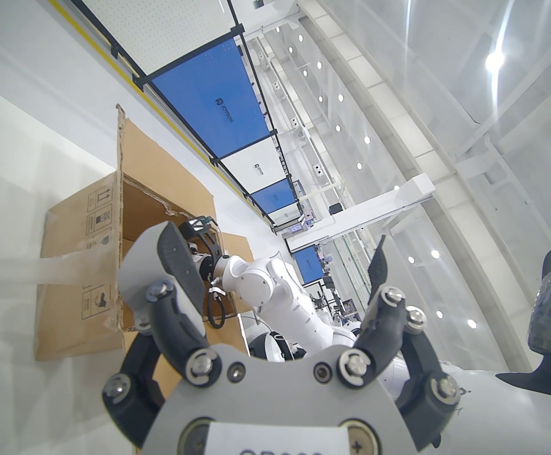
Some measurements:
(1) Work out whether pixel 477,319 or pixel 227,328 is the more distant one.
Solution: pixel 477,319
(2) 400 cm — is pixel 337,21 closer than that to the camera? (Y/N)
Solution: N
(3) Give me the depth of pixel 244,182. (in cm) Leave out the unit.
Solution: 393
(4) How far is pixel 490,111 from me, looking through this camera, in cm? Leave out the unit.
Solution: 331
